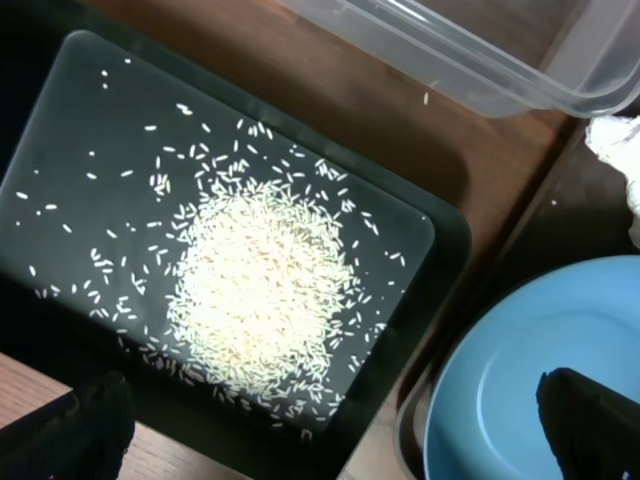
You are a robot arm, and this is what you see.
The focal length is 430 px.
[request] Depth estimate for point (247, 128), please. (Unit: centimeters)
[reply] 25.6cm
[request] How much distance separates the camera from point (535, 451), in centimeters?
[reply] 27.1cm
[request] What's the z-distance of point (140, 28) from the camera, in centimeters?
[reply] 25.4cm
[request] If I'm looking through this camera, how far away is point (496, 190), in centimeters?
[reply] 25.6cm
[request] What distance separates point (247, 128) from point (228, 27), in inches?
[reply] 2.3in
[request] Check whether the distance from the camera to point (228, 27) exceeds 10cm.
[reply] yes
